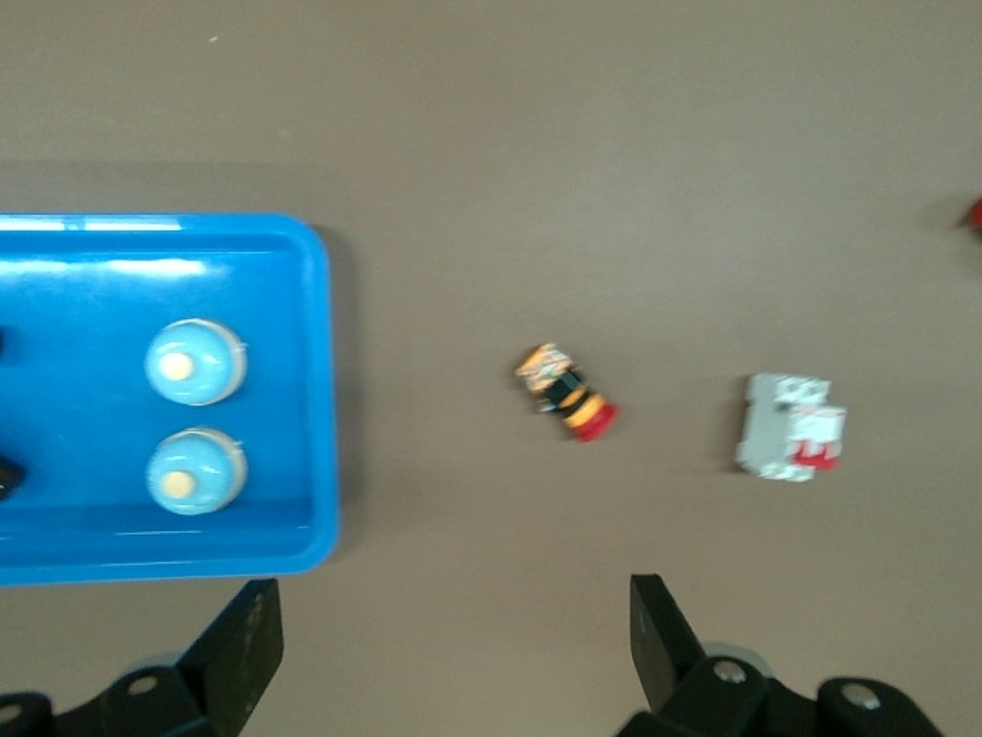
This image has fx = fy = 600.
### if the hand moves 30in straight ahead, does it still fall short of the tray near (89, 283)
No

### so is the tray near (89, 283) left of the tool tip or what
Yes

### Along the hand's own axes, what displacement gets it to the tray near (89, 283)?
Left by 11.2in; up by 3.6in; forward by 11.3in

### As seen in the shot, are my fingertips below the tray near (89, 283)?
Yes

